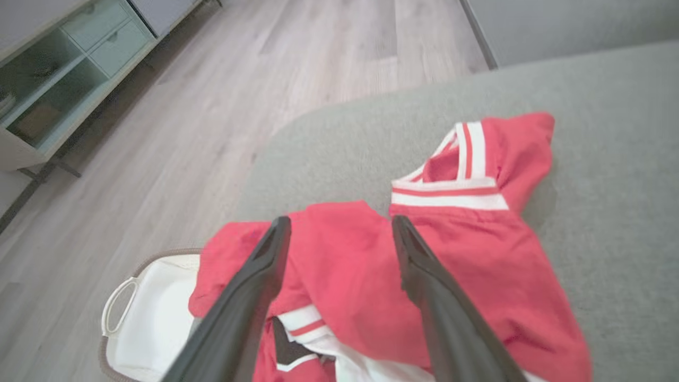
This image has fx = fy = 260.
(1) How wide must the gripper open to fit around the sleeve near (520,162)?
Solution: I'd estimate 3.4 cm.
(2) how far between the sleeve near (520,162) and the garment near (486,174)
Solution: That's roughly 2.3 cm.
